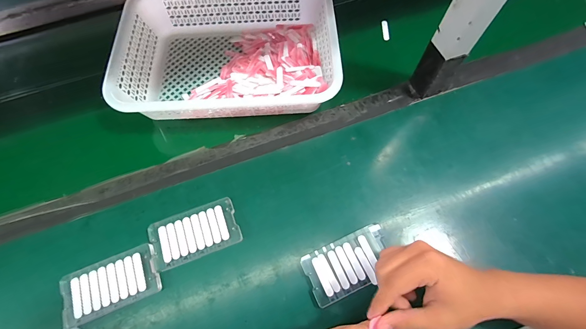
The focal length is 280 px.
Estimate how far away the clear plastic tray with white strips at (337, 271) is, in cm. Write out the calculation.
Opposite edges: (309, 279), (384, 245)
True size ≈ 11.4 cm
Size in the image = sqrt((384 - 309)^2 + (279 - 245)^2) = 82 px
Distance from the camera = focal length * true size / size in the image = 280 * 11.4 / 82 = 38.9 cm
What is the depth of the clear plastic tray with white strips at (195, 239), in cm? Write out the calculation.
Opposite edges: (152, 255), (238, 225)
True size ≈ 13.2 cm
Size in the image = sqrt((238 - 152)^2 + (255 - 225)^2) = 91 px
Distance from the camera = focal length * true size / size in the image = 280 * 13.2 / 91 = 40.6 cm
